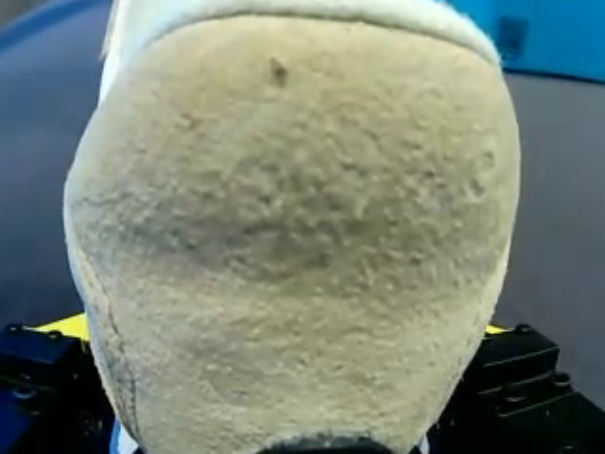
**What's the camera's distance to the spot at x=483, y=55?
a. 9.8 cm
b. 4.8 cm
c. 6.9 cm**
b. 4.8 cm

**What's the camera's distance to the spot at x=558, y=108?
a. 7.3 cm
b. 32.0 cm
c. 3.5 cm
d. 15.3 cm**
b. 32.0 cm

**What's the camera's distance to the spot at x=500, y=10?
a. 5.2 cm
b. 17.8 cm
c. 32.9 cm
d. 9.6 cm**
c. 32.9 cm

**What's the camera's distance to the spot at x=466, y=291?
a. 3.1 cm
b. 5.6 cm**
b. 5.6 cm

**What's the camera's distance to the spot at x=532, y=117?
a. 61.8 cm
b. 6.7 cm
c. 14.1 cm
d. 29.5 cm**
d. 29.5 cm

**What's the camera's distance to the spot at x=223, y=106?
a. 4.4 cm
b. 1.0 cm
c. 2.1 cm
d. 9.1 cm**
a. 4.4 cm

